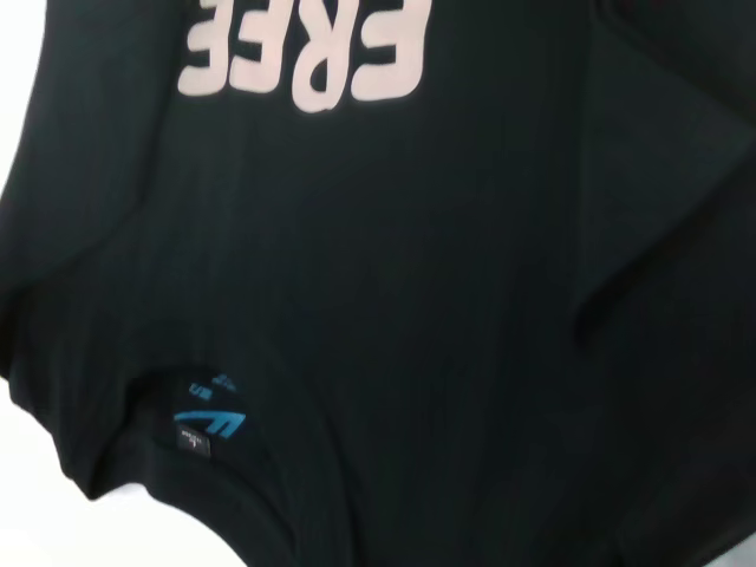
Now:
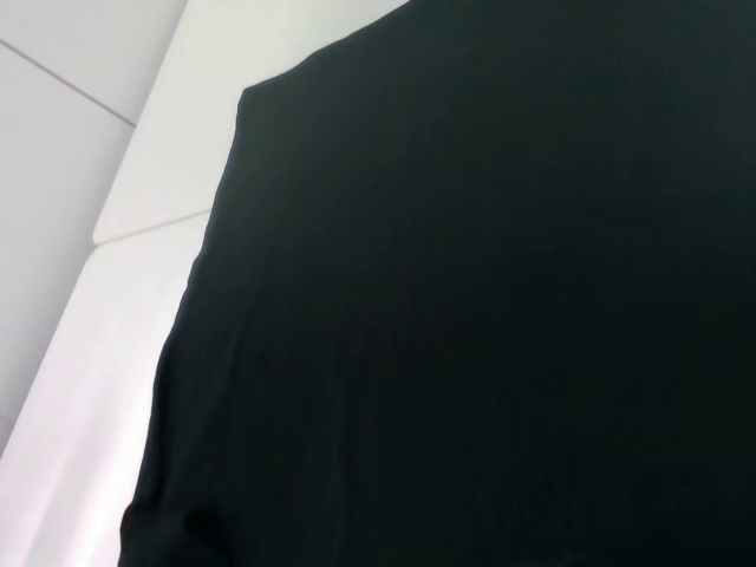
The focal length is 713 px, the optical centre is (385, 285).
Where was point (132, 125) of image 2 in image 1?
out of view
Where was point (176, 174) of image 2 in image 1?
out of view
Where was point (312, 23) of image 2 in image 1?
out of view
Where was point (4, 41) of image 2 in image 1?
out of view
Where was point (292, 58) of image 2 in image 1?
out of view
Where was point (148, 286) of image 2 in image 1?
out of view
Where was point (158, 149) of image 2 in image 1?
out of view
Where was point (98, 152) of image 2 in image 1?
out of view
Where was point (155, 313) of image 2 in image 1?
out of view
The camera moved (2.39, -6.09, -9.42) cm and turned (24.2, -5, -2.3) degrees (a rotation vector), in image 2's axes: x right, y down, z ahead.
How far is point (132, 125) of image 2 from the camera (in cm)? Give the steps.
In image 1: out of view, so can't triangulate
Depth by eye: about 95.4 cm
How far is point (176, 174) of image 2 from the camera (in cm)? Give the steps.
In image 1: out of view, so can't triangulate
Depth by eye: about 77.1 cm
